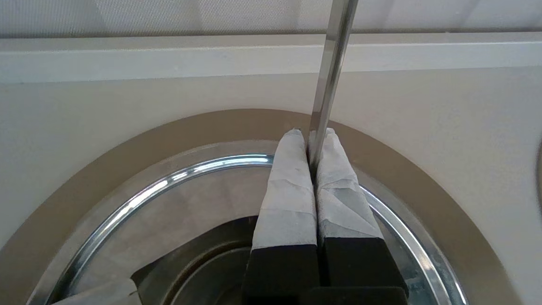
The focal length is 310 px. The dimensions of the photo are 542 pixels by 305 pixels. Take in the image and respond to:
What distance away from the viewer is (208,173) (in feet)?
0.624

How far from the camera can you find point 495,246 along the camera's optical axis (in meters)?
0.180

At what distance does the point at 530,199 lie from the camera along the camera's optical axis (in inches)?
7.79

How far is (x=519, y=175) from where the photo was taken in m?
0.206

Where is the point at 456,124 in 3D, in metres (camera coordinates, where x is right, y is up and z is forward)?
(0.139, 0.021, 0.224)

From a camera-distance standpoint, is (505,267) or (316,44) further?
(316,44)

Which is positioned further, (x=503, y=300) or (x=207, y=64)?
(x=207, y=64)

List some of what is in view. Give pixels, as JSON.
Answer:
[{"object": "ladle handle", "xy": [329, 73]}]

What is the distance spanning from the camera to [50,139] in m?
0.198

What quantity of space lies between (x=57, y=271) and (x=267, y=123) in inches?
5.62

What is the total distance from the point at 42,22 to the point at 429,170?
293mm

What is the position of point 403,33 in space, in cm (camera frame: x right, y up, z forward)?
(11.6, 10.5, 26.5)

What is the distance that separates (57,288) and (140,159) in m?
0.078

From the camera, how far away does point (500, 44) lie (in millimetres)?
259

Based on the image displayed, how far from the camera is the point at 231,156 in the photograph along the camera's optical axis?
0.640 feet

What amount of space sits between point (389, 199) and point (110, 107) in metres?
0.195

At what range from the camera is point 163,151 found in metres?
0.195
